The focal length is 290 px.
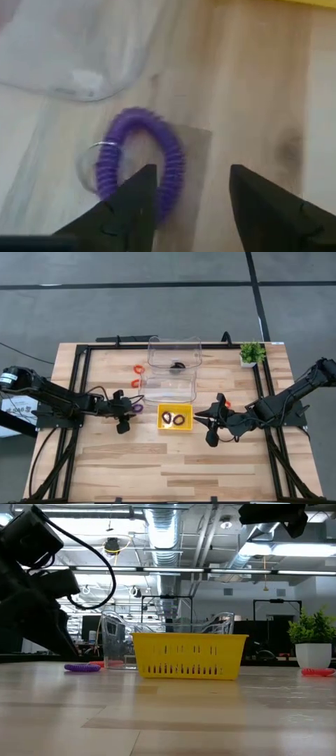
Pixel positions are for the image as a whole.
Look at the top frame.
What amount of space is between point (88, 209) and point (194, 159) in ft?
0.177

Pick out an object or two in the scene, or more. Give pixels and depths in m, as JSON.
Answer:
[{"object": "purple spring keychain", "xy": [141, 156], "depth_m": 0.139}]

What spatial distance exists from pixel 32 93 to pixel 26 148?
3.2cm

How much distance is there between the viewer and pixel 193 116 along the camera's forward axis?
0.146 m

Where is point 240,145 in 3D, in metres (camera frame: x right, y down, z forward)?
(0.035, 0.010, 0.139)

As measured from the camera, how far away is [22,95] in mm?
155

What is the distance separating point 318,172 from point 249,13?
9.9 centimetres

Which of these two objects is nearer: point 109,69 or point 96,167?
point 96,167

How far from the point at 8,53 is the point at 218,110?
0.124 metres

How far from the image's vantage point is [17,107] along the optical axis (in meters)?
0.153

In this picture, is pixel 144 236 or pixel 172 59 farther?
pixel 172 59

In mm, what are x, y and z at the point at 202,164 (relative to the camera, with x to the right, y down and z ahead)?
(16, 18, 136)

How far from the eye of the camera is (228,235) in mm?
124

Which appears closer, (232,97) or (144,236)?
(144,236)

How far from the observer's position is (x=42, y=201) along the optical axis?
133mm

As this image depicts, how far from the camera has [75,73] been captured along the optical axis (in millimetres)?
160

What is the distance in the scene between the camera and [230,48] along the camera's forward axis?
161mm

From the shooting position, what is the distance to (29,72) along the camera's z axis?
0.161 meters
